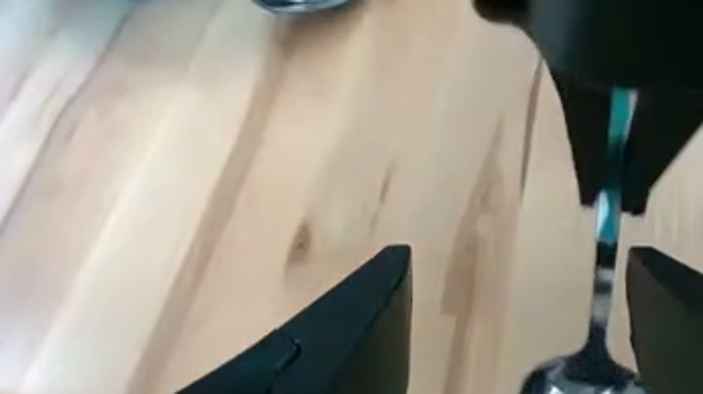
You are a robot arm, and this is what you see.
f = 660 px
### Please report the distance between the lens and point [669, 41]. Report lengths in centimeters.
6.7 centimeters

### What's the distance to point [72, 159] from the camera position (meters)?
0.328 meters

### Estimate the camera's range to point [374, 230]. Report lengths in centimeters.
26.0 centimeters

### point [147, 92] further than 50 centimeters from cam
No

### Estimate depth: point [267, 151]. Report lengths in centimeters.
29.7 centimeters

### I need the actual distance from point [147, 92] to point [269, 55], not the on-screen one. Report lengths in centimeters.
6.2 centimeters

